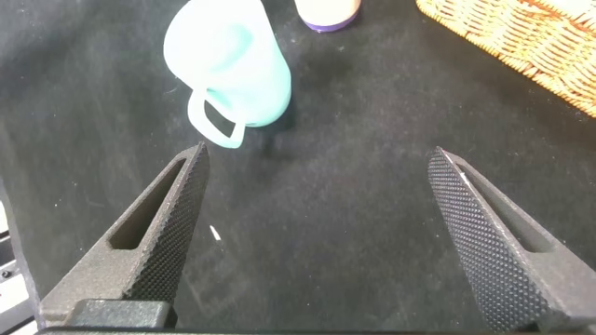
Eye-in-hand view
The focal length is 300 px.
(1) Which of the surface at (101, 149) or the surface at (358, 282) is the shorter distance from the camera?
A: the surface at (358, 282)
B: the surface at (101, 149)
Solution: A
(2) Find the distance between the surface at (342, 306) and the surface at (442, 33).
A: 12 centimeters
B: 6 centimeters
C: 24 centimeters
Solution: C
(3) Compute the depth of the surface at (521, 271) in camera coordinates.
A: 31 centimeters
B: 7 centimeters
C: 12 centimeters
D: 19 centimeters
Solution: B
(4) Tell me the distance between the camera and the surface at (250, 72).
A: 65 centimeters
B: 37 centimeters
C: 12 centimeters
D: 21 centimeters
Solution: D
(5) Of the surface at (342, 306) and the surface at (442, 33), which has the smaller depth?
A: the surface at (342, 306)
B: the surface at (442, 33)
Solution: A
(6) need distance the surface at (521, 271) to the surface at (358, 282)
A: 8 centimeters
B: 24 centimeters
C: 12 centimeters
D: 17 centimeters
Solution: D
(7) What's the depth of the surface at (501, 21) in this frame?
A: 22 centimeters
B: 33 centimeters
Solution: A
(8) In three-dimensional space, how far apart are the surface at (101, 149) and the surface at (250, 72)?
A: 22 centimeters
B: 7 centimeters
C: 12 centimeters
D: 40 centimeters
Solution: A
